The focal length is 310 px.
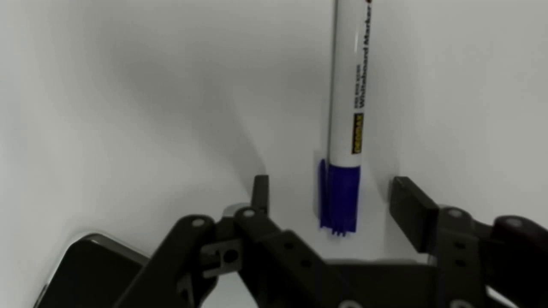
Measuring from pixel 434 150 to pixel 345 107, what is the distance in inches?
2.30

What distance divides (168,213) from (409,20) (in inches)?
6.23

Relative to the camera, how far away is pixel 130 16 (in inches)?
5.87

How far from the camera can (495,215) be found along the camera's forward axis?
0.580 feet

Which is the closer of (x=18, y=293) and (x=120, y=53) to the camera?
(x=120, y=53)

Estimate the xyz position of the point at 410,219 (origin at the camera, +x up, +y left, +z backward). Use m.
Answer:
(-0.029, -0.061, -0.143)

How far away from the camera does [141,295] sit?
0.082 m

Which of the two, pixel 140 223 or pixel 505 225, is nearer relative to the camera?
pixel 505 225

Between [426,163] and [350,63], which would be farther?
[426,163]

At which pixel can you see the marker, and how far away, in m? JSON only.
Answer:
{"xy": [348, 86], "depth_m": 0.146}

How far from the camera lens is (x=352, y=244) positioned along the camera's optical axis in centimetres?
17.9

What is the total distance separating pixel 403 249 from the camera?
0.181 metres

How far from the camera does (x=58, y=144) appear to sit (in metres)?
0.163

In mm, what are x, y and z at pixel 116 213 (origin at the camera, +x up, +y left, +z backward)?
(-32, 87, -172)

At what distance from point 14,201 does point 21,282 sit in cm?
5.0

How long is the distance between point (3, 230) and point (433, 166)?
0.778 ft

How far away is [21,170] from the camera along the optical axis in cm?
16.5

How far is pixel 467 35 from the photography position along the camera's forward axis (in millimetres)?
154
